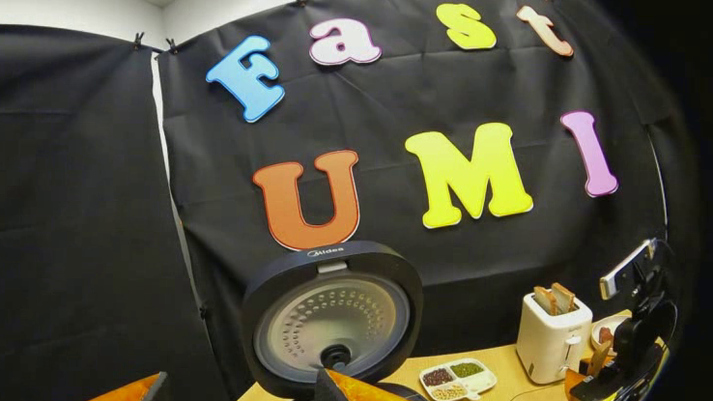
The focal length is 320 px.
(1) Please give distance of the point at [264, 42] from the point at [213, 204]. In cm, please.
Solution: Roughly 67.9 centimeters.
(2) How distant is the point at [395, 133] from the point at [345, 148]? In cm, please.
Solution: Roughly 15.3 centimeters.
(3) From the point at [205, 189], how far is the point at [201, 294]? In cm, please.
Solution: Roughly 39.6 centimeters.
(4) depth of the point at [201, 294]
In cm, please.
Solution: Roughly 86.2 centimeters.
(5) Range to the point at [471, 150]? In cm, please.
Solution: Roughly 81.9 centimeters.
(6) how far away is the point at [205, 189] from the camera in this shot
In cm, please.
Solution: Roughly 90.0 centimeters.
(7) the depth at the point at [395, 133]? In cm, please.
Solution: Roughly 86.3 centimeters.
(8) What depth does the camera see the point at [213, 204] at? In cm, please.
Solution: Roughly 89.3 centimeters.
